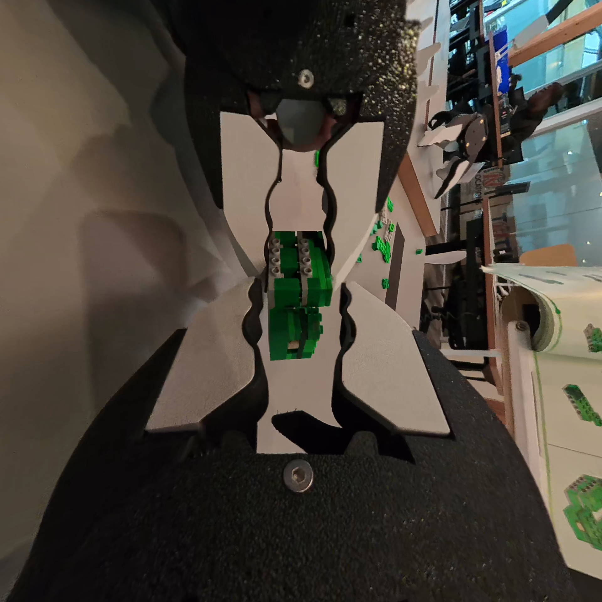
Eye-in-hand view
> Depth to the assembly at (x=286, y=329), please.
about 136 mm
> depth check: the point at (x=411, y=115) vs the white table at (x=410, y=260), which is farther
the white table at (x=410, y=260)
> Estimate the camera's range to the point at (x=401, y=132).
about 116 mm
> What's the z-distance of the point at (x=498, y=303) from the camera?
about 1895 mm
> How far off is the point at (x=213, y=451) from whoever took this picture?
about 66 mm
